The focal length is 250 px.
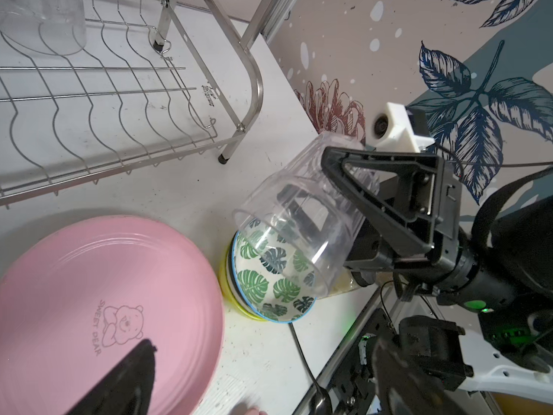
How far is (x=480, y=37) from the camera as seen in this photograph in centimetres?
47.8

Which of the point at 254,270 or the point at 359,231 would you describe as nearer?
the point at 359,231

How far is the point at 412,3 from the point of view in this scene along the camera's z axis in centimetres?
52.6

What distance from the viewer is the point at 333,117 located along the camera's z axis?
0.710m

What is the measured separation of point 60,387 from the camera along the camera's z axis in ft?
0.643

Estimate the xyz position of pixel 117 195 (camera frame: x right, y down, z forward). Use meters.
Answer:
(-0.200, -0.014, 0.303)

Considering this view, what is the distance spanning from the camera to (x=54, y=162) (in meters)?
0.274

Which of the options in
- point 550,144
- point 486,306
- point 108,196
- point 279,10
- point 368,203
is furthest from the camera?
point 279,10

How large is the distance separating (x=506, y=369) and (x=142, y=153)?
0.531m

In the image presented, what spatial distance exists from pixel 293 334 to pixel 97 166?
33.7 centimetres

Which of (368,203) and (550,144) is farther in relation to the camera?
(550,144)

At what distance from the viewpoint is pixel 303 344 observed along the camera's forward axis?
0.389 metres

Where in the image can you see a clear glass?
[293,235]

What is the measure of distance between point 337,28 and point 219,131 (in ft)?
1.402

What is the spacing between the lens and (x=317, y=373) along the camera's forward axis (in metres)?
0.385

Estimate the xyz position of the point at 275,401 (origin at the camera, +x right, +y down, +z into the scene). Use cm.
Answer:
(-0.2, 23.4, 32.9)

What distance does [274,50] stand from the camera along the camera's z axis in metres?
0.772

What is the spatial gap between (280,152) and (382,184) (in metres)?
0.356
